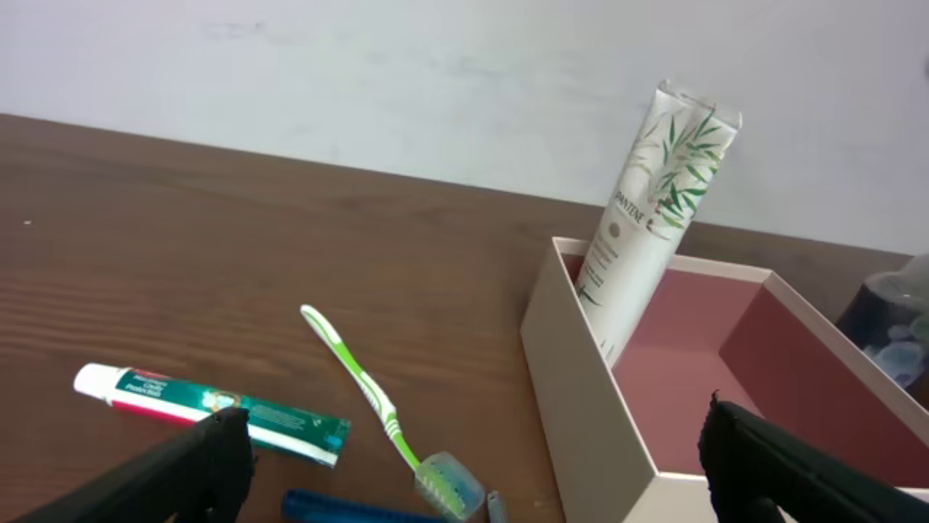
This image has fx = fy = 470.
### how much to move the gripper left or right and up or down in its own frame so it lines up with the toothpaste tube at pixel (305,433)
0.089 m left / 0.127 m down

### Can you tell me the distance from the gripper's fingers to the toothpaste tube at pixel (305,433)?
0.197 m

